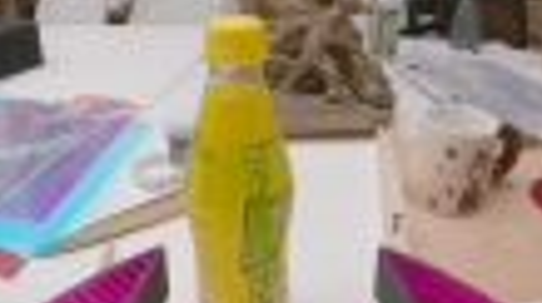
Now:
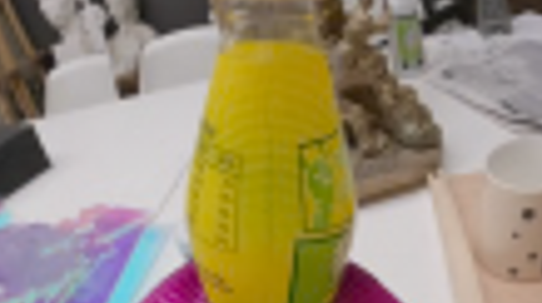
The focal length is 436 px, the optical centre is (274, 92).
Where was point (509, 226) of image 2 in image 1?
[435, 161]
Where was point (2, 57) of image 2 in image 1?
out of view
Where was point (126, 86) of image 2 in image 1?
[115, 18]
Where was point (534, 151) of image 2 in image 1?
[466, 115]
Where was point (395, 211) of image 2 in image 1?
[345, 148]
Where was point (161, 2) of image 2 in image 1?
out of view
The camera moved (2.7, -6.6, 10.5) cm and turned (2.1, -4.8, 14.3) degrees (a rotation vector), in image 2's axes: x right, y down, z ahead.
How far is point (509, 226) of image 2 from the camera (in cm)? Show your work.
In image 1: (435, 161)
Lens distortion: too large to triangulate
Depth by eye ≈ 28.5 cm
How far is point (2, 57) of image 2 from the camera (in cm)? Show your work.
In image 1: out of view, so can't triangulate
Depth by eye ≈ 239.2 cm
